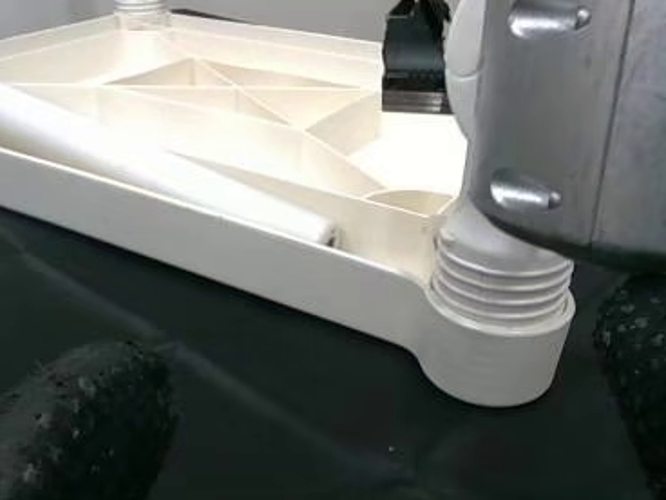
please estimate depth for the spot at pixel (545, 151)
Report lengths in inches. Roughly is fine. The spot at pixel (545, 151) sits about 4 in away.
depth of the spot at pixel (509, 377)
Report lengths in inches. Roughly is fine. Its depth is about 11 in.
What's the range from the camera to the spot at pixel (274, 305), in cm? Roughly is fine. 34 cm or so.
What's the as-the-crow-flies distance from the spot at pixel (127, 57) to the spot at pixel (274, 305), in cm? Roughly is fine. About 39 cm, straight-line.
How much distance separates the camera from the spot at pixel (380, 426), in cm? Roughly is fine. Roughly 27 cm.
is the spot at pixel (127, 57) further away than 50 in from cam No
